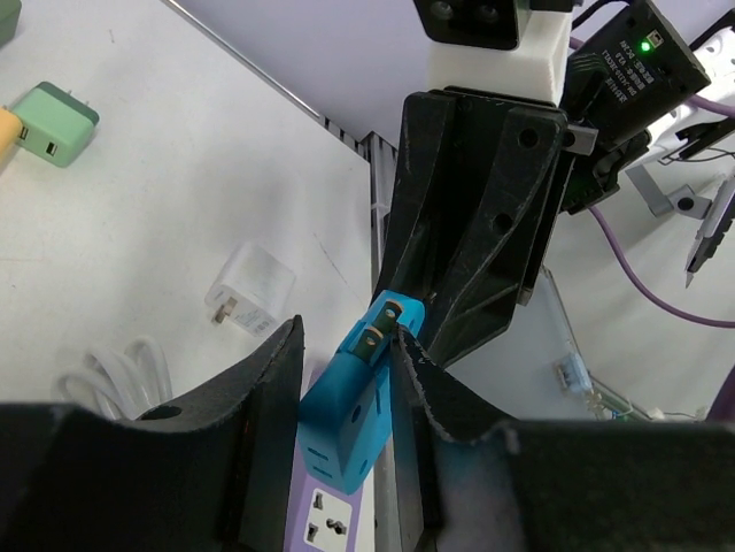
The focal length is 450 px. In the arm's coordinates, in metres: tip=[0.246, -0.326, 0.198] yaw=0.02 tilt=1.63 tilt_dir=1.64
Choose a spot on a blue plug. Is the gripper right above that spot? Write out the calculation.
Blue plug: pixel (346, 428)
Where the gripper would land: (345, 334)
Gap right in the image ≈ 0.006 m
Gap up in the image ≈ -0.029 m
Image right, in the arm's axes = (cos(yaw), sin(yaw)) = (cos(0.02), sin(0.02)) = (1.000, 0.020)
Image up, in the arm's axes = (-sin(yaw), cos(yaw)) = (-0.020, 1.000)
Move = gap right × image right + gap up × image up = 0.006 × (1.000, 0.020) + (-0.029) × (-0.020, 1.000) = (0.007, -0.029) m
New position = tip + move = (0.246, -0.326) + (0.007, -0.029) = (0.253, -0.355) m
Length of the move = √(0.007² + (-0.029)²) = 0.030 m
Lined up (within 0.02 m)? 0.030 ≥ 0.02, so no
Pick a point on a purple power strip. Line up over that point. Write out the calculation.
Purple power strip: pixel (300, 503)
Where the gripper would land: (345, 334)
Gap right in the image ≈ 0.090 m (measured in the arm's xy plane; from this camera angle, the point appears left of the landing spot)
Gap up in the image ≈ 0.002 m
Image right, in the arm's axes = (cos(yaw), sin(yaw)) = (cos(0.02), sin(0.02)) = (1.000, 0.020)
Image up, in the arm's axes = (-sin(yaw), cos(yaw)) = (-0.020, 1.000)
Move = gap right × image right + gap up × image up = 0.090 × (1.000, 0.020) + 0.002 × (-0.020, 1.000) = (0.090, 0.004) m
New position = tip + move = (0.246, -0.326) + (0.090, 0.004) = (0.336, -0.322) m
Length of the move = √(0.090² + 0.004²) = 0.090 m
Lined up to begin with (within 0.02 m)? 0.090 ≥ 0.02, so no
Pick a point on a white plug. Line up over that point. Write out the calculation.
White plug: pixel (248, 293)
Where the gripper would land: (345, 334)
Gap right in the image ≈ 0.022 m (measured in the arm's xy plane; from this camera angle, the point appears left of the landing spot)
Gap up in the image ≈ 0.134 m
Image right, in the arm's axes = (cos(yaw), sin(yaw)) = (cos(0.02), sin(0.02)) = (1.000, 0.020)
Image up, in the arm's axes = (-sin(yaw), cos(yaw)) = (-0.020, 1.000)
Move = gap right × image right + gap up × image up = 0.022 × (1.000, 0.020) + 0.134 × (-0.020, 1.000) = (0.019, 0.134) m
New position = tip + move = (0.246, -0.326) + (0.019, 0.134) = (0.265, -0.192) m
Length of the move = √(0.019² + 0.134²) = 0.135 m
Lined up to begin with (within 0.02 m)? 0.135 ≥ 0.02, so no
